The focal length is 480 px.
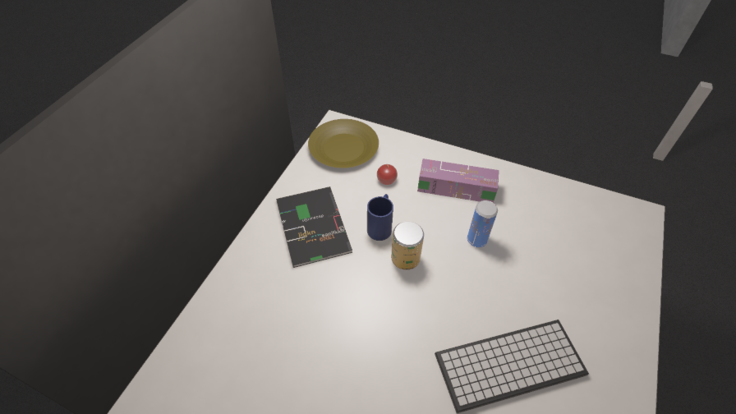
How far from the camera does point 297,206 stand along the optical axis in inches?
51.25

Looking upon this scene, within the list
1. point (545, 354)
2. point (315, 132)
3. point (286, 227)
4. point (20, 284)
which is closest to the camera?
point (20, 284)

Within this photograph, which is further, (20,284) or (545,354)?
(545,354)

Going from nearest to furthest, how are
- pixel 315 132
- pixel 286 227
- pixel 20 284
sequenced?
pixel 20 284
pixel 286 227
pixel 315 132

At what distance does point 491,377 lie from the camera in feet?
3.315

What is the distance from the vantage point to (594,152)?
2483 millimetres

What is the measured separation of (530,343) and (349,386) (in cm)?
40.7

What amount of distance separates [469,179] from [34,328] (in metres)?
1.045

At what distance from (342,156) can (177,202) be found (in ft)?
1.583

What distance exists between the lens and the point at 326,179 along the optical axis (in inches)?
54.30

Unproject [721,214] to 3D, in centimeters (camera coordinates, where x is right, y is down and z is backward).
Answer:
(164.8, 3.6, -222.8)

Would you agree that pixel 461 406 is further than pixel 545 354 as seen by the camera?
No

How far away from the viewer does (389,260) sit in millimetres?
1207

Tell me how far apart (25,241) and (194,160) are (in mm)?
464

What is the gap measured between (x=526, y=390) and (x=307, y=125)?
1924 mm

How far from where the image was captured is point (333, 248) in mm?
1217

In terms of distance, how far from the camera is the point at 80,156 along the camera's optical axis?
3.028ft

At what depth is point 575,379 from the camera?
102.3cm

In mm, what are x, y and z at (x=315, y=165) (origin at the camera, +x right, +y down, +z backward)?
(-154, -123, -1414)

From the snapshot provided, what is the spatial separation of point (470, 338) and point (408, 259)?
8.90 inches

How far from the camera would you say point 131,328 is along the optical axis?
1231mm

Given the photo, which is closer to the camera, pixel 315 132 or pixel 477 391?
pixel 477 391

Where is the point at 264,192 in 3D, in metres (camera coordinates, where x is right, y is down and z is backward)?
(-0.368, -0.051, -1.694)
